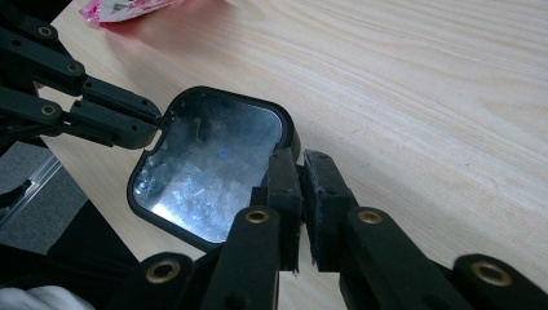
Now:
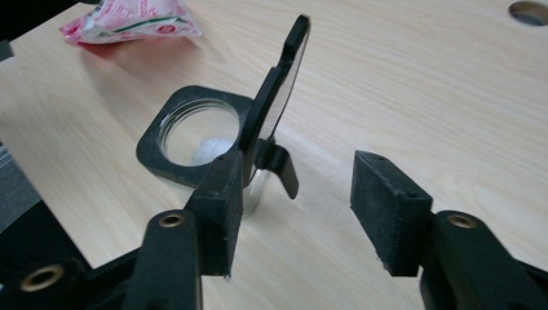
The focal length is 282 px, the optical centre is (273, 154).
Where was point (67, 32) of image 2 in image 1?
[88, 14]
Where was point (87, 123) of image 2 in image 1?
hidden
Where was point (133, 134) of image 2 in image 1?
hidden
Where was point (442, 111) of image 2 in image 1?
out of view
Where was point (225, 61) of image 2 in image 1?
[266, 17]
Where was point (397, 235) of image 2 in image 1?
on the gripper
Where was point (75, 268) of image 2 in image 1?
on the gripper
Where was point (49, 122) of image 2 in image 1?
hidden
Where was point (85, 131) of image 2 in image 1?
hidden
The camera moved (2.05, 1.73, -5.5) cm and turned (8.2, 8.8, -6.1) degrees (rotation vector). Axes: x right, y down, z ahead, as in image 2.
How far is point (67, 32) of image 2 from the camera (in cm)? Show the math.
Match in image 1: (88, 14)
Lens distortion: small
With the camera's turn undone = (88, 14) rotated by (-8.2, -8.8, 6.1) degrees = (50, 27)
Disparity in x = 50 - 67 = -17 px
Pixels from centre = 50 - 273 = -223 px
Depth = (focal length * move right - pixels from centre * move ahead) / disparity = (282 * 2.05 - (-223) * (-5.5)) / (-17) = (578.1 - 1226.5) / (-17) = -648.4 / (-17) = 38.1 cm
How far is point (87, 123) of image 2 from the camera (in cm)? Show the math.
Match in image 1: hidden, so can't triangulate
Depth by eye ≈ 31.7 cm
